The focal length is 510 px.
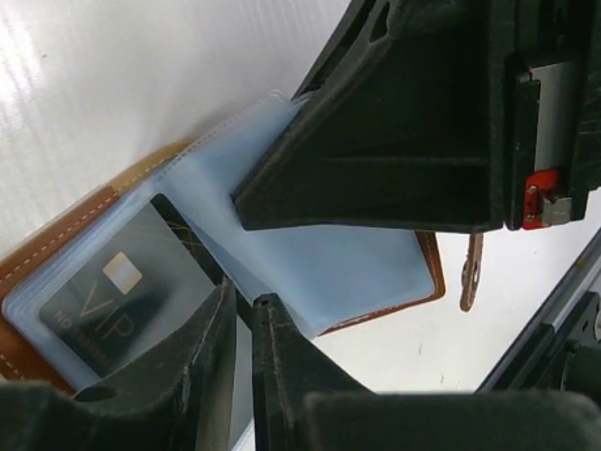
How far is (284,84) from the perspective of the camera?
0.207 m

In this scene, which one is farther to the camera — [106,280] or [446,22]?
[106,280]

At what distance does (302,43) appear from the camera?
213 millimetres

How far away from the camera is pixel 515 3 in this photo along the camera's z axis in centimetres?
10.7

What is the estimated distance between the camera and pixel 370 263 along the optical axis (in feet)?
0.626

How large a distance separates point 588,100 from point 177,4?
0.417ft

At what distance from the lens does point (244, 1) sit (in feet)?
0.628

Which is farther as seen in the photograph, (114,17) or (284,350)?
(114,17)

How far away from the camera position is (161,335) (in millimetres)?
162

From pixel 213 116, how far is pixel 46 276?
0.265ft

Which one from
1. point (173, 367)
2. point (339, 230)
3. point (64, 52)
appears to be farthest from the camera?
point (339, 230)

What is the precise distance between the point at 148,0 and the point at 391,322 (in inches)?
7.54

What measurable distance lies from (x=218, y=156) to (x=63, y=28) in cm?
5.9

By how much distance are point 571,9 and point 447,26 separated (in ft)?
0.081

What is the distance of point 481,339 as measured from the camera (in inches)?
13.90

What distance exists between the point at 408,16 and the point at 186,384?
90 millimetres

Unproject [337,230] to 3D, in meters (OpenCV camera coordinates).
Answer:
(0.013, 0.002, 0.185)

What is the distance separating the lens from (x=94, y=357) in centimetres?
14.5

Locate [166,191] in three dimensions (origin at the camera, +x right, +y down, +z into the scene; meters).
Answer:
(-0.044, -0.011, 0.165)

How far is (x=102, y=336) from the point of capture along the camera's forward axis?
0.147m

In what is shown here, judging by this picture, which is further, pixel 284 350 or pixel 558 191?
pixel 558 191

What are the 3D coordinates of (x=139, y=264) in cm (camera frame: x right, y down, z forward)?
(-5.0, 1.2, 15.6)

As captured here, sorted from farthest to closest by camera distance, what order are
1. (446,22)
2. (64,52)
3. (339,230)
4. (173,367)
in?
(339,230), (64,52), (446,22), (173,367)
